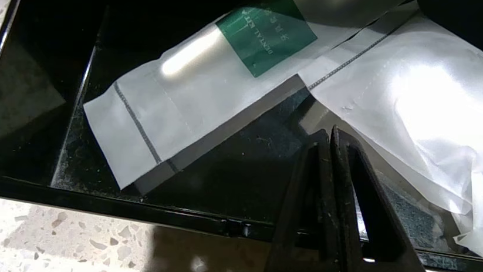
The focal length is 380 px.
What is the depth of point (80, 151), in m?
0.140
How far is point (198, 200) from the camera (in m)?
0.145
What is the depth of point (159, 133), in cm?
13.5
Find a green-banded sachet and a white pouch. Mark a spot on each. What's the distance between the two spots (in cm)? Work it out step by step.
Green-banded sachet: pixel (266, 34), depth ≈ 13.8 cm
White pouch: pixel (450, 117), depth ≈ 12.2 cm
Offset across the image ≈ 6.8 cm
Depth offset = 13.8 - 12.2 = 1.6 cm
Distance = √(offset across the image² + depth offset²) = √(6.8² + 1.6²) = 7.0 cm
